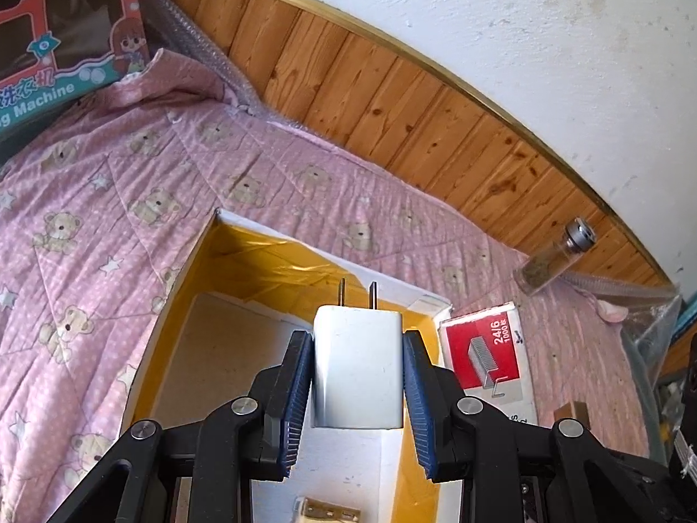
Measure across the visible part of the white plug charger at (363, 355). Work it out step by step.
Actual size ≈ 3.0 cm
Opposite edges: (314, 355), (402, 355)
Apparent size = 402 − 314 = 88 px
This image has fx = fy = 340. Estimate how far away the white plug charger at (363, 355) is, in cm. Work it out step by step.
Depth = focal length × actual size ÷ apparent size = 340 × 3.0 ÷ 88 = 11.6 cm
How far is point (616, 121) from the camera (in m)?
0.500
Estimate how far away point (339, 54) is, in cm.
50.8
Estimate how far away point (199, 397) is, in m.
0.256
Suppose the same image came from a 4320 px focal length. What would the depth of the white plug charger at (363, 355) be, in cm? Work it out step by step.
Depth = focal length × actual size ÷ apparent size = 4320 × 3.0 ÷ 88 = 147.3 cm
